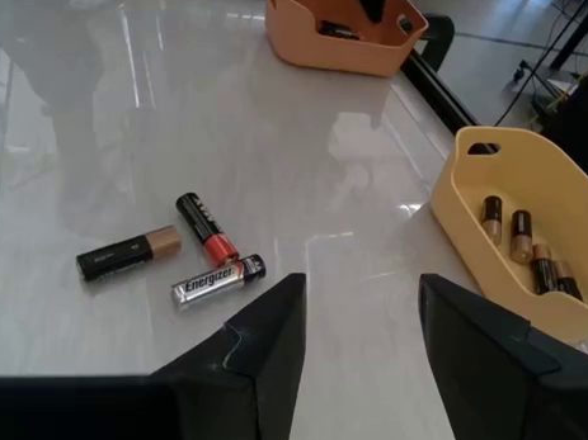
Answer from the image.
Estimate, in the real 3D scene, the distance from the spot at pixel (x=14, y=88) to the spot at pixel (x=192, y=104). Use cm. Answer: 11.3 cm
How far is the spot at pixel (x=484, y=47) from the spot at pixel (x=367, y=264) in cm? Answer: 324.4 cm
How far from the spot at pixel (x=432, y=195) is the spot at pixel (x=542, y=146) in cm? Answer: 9.6 cm
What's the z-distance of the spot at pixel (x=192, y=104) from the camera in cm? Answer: 31.9 cm
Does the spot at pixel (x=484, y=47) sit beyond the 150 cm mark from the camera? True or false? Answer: true
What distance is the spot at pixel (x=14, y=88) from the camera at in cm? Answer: 28.2 cm
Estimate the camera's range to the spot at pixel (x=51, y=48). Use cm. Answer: 32.0 cm
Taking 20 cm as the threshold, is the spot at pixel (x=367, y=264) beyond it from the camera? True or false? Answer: true
